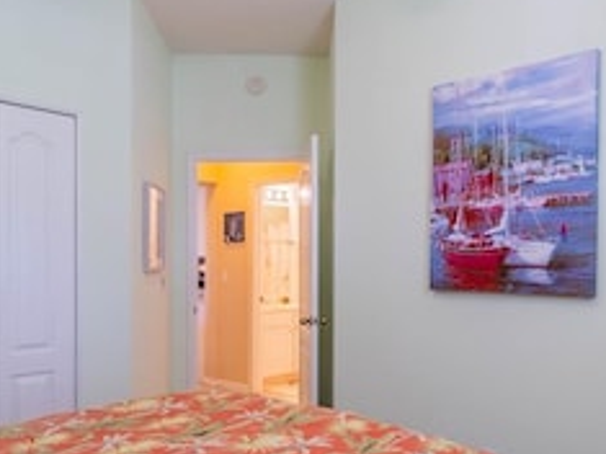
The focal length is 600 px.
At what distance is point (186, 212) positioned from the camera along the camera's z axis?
4.30 m

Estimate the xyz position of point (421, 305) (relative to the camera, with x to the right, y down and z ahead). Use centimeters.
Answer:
(61, 42, 302)

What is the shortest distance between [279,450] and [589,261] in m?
1.55

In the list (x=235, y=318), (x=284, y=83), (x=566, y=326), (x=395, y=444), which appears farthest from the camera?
(x=235, y=318)

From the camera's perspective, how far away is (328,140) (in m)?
4.21

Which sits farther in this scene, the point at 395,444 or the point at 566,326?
the point at 566,326

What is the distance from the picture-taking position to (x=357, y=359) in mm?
3303

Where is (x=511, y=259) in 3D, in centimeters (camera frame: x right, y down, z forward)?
(94, 16, 265)

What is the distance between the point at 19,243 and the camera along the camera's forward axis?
9.22ft

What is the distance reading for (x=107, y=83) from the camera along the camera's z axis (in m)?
3.15

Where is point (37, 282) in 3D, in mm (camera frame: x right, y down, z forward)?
(-1272, 280, 2860)

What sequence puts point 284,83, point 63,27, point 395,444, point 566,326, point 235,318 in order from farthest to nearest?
point 235,318, point 284,83, point 63,27, point 566,326, point 395,444

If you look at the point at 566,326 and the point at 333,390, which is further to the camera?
the point at 333,390

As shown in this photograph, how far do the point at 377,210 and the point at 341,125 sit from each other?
0.55 m

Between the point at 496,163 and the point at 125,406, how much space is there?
73.9 inches

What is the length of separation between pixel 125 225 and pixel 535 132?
6.86 ft

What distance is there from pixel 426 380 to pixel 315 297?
86cm

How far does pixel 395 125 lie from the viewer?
3181mm

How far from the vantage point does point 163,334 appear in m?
4.05

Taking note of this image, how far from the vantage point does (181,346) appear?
168 inches

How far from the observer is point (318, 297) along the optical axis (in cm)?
373

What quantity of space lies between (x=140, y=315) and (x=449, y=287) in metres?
1.79

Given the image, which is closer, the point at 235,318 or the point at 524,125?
the point at 524,125
